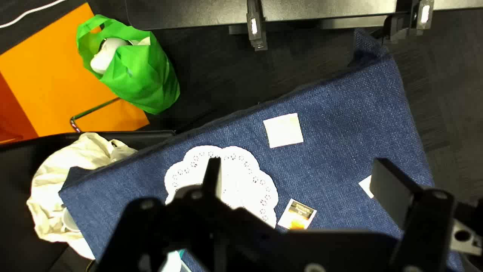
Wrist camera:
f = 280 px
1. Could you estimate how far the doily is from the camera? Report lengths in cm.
approximately 56.3 centimetres
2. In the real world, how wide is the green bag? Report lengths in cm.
approximately 26.1 centimetres
